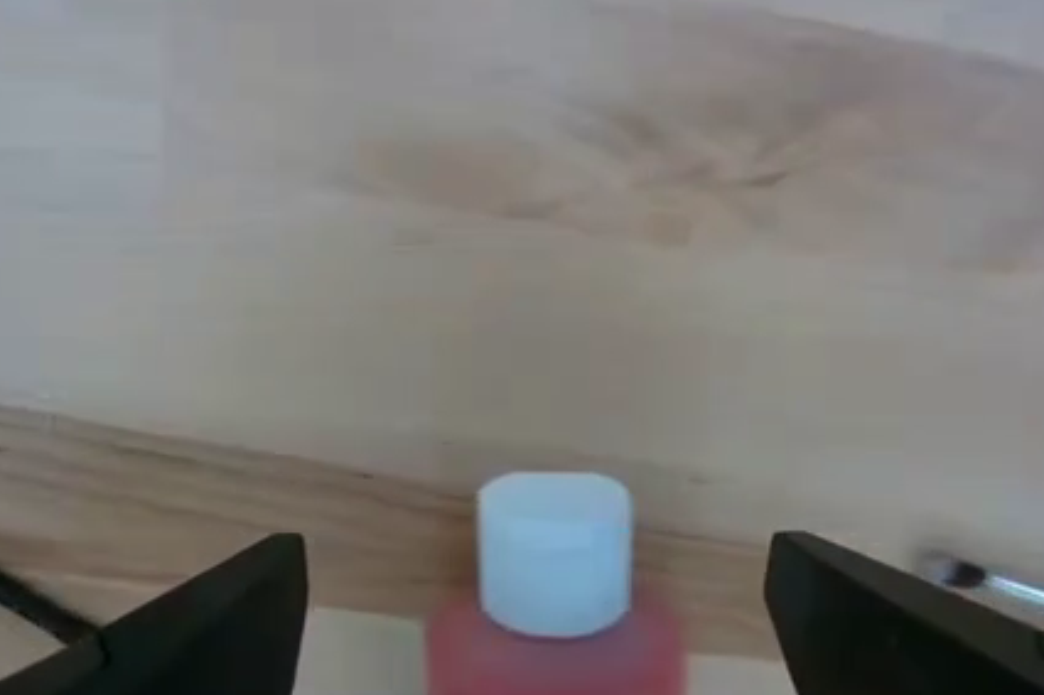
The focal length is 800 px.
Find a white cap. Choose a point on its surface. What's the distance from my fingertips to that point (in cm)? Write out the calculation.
Where the fingertips would meet: at (550, 571), depth ≈ 11.0 cm
White cap: at (551, 548), depth ≈ 13.4 cm
Ahead = object depth - fingertip depth = 13.4 - 11.0 = 2.4 cm
Right of the fingertips ≈ 0.2 cm
Down from the fingertips ≈ 0.1 cm
Distance = sqrt(ahead^2 + right^2 + down^2) = sqrt(2.4^2 + 0.2^2 + 0.1^2) = 2.4 cm
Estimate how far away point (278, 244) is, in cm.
15.1
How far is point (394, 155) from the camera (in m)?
0.147
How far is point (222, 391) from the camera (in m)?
0.159
